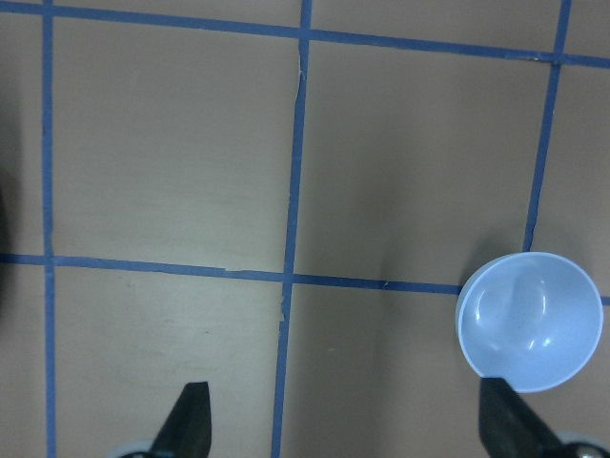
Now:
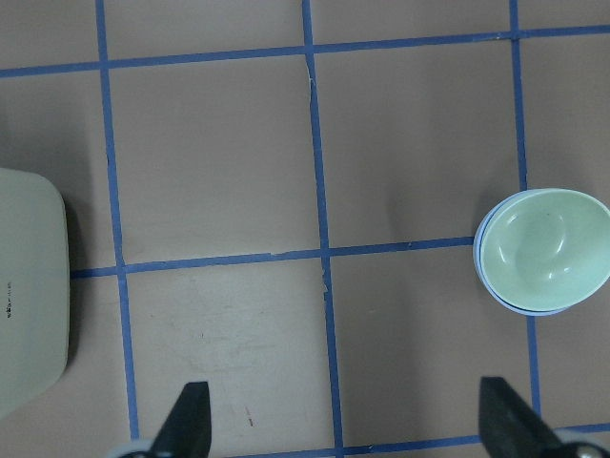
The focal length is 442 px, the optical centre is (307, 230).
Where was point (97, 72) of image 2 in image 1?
[39, 17]
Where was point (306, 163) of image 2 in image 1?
[281, 172]
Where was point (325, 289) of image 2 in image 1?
[282, 318]
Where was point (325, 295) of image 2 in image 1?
[281, 324]
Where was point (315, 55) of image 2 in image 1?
[311, 43]
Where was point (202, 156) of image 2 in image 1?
[158, 144]
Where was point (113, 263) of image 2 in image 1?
[40, 252]
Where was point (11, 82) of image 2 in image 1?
out of view
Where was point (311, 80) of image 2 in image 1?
[301, 73]
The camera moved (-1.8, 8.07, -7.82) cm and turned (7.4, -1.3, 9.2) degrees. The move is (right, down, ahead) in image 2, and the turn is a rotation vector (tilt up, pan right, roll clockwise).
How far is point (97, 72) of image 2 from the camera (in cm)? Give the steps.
Same point in image 1: (39, 17)
Lens distortion: small
Without the rotation = (39, 17) rotated by (-7.4, 1.3, -9.2) degrees = (40, 127)
Parallax in x = 40 - 97 = -57 px
Pixels from centre = 40 - 307 = -267 px
Depth = (focal length * move right - pixels from centre * move ahead) / parallax = (442 * (-1.8) - (-267) * (-7.82)) / (-57) = (-795.6 - 2087.94) / (-57) = -2883.54 / (-57) = 50.6 cm
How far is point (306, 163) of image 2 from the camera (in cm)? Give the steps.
Same point in image 1: (281, 172)
Lens distortion: small
Without the rotation = (281, 172) rotated by (-7.4, 1.3, -9.2) degrees = (287, 233)
Parallax in y = 233 - 163 = 70 px
Pixels from centre = 233 - 230 = 3 px
Depth = (focal length * move down - pixels from centre * move ahead) / parallax = (442 * 8.07 - 3 * (-7.82)) / 70 = (3566.94 - (-23.46)) / 70 = 3590.4 / 70 = 51.3 cm
